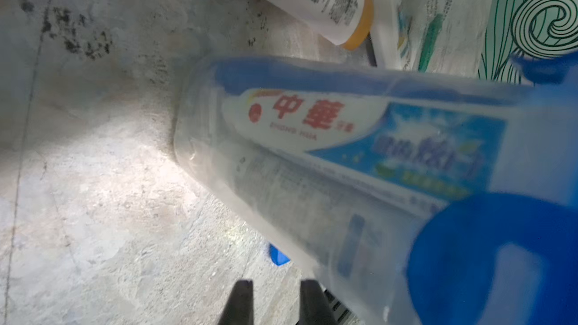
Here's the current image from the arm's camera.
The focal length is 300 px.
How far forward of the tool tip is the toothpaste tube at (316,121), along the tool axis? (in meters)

0.016

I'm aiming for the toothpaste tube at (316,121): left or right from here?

right

